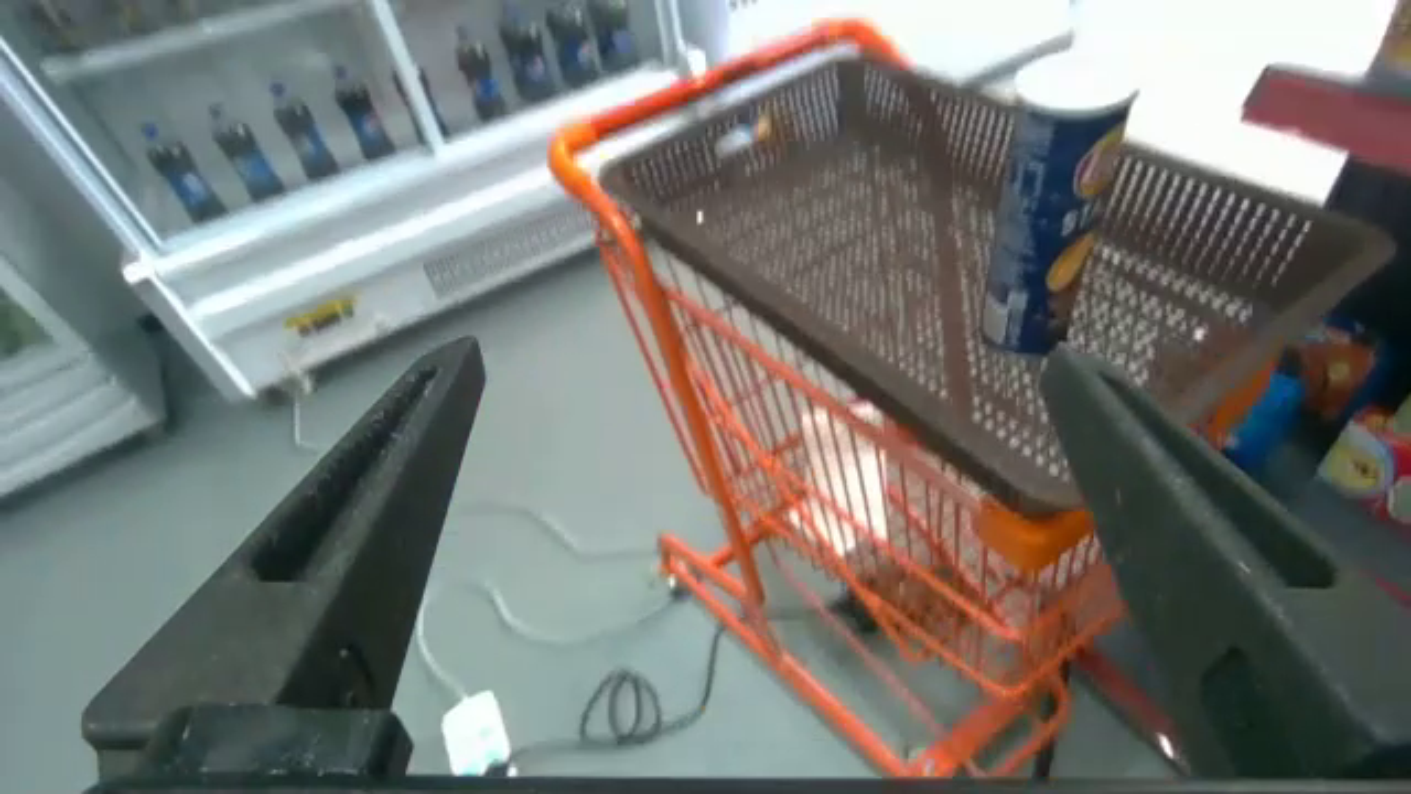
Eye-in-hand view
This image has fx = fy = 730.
Q1. the can located at (1074, 98) broader than 40 millimetres
Reply YES or NO.
A1. YES

Q2. Sanity check: how long is the can located at (1074, 98) really?
A2. 207 millimetres

Q3. please estimate depth for the can located at (1074, 98)
A3. 433 millimetres

